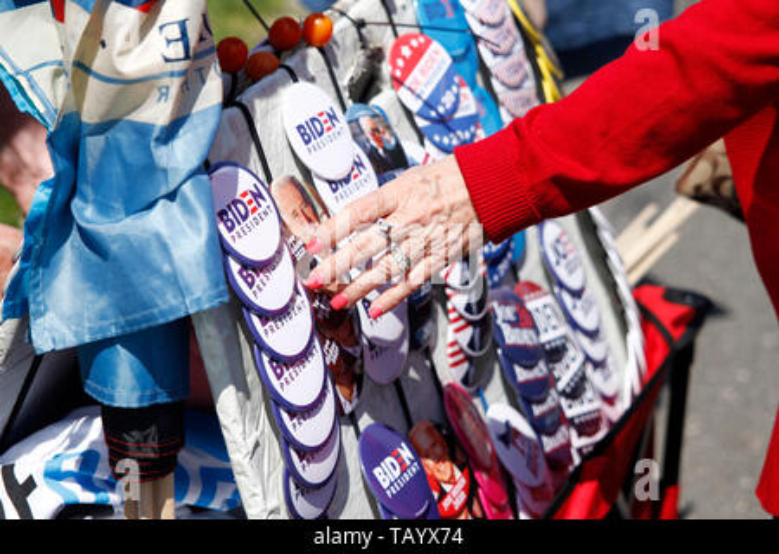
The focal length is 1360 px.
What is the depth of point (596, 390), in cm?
108.2
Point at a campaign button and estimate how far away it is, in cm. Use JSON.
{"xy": [473, 435], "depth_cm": 93.8}
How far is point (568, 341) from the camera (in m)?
1.05
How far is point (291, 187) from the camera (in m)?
0.82
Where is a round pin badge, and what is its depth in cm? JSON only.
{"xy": [244, 215], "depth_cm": 76.7}
